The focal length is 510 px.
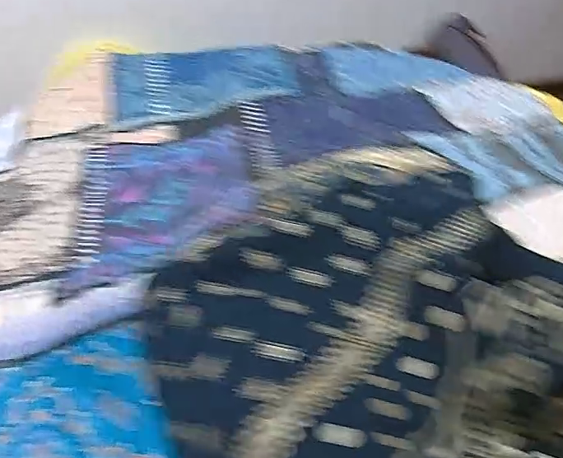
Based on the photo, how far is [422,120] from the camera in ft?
1.757

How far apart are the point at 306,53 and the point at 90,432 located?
0.599 metres

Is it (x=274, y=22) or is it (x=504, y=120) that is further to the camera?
(x=274, y=22)

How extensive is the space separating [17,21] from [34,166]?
2.999 ft

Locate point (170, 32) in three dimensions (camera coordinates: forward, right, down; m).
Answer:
(1.392, -0.328, -0.587)

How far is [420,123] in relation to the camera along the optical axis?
1.735ft

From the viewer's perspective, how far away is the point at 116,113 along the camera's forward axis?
26.08 inches

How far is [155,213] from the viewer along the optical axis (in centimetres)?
49.7

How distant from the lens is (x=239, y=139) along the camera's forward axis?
0.626 metres

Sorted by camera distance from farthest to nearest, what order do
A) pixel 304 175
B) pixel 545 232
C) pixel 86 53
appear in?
pixel 86 53 > pixel 304 175 > pixel 545 232

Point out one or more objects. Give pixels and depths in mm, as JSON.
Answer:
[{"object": "patchwork bedspread", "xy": [16, 427], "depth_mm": 339}]

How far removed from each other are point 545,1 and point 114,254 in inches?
74.32

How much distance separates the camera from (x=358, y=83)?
2.200 ft

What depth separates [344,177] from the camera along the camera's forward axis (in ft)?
1.341

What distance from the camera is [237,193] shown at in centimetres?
44.9

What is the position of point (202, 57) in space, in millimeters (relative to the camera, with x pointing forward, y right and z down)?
(747, -124, -268)

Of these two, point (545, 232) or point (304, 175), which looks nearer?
point (545, 232)

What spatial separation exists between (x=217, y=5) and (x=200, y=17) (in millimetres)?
61
